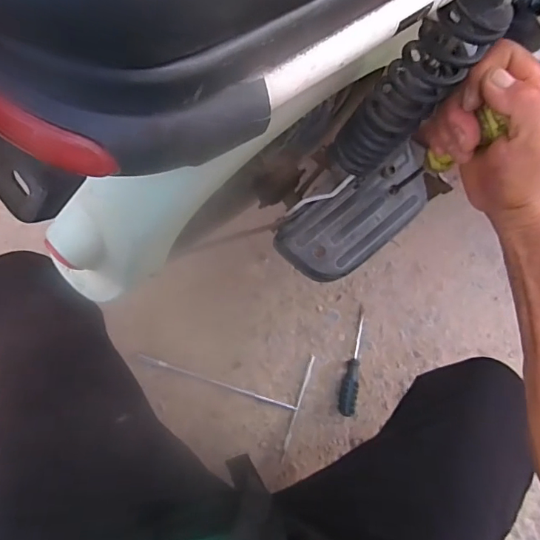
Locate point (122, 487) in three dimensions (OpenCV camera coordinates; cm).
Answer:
(-14.9, 22.0, 46.9)

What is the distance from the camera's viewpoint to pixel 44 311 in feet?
1.616

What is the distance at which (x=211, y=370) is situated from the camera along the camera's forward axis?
80.5 cm

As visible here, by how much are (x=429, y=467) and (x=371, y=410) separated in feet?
0.953

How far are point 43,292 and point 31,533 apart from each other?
23.2 centimetres

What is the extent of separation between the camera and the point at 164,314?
0.815 m

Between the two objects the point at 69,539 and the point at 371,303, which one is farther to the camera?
the point at 371,303

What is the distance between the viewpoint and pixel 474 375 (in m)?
0.583

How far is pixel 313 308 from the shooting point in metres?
0.834

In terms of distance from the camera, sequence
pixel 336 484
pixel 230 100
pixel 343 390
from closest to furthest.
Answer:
pixel 230 100 < pixel 336 484 < pixel 343 390

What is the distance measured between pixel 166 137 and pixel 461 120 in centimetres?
26.5

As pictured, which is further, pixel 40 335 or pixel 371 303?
pixel 371 303

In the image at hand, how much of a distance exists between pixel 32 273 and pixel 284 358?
0.455 metres

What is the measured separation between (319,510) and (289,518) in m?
0.035

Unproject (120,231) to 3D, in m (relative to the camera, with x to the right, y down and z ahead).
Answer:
(-0.117, -0.030, 0.365)

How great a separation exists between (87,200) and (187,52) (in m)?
0.267

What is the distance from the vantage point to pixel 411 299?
847mm

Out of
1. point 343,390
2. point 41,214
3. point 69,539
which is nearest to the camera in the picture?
point 41,214

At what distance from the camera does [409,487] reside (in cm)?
52.2

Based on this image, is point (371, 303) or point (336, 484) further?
point (371, 303)

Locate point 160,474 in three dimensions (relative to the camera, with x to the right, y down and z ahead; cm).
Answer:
(-11.4, 21.4, 48.4)

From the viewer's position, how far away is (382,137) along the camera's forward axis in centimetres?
36.1

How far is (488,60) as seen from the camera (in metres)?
0.309
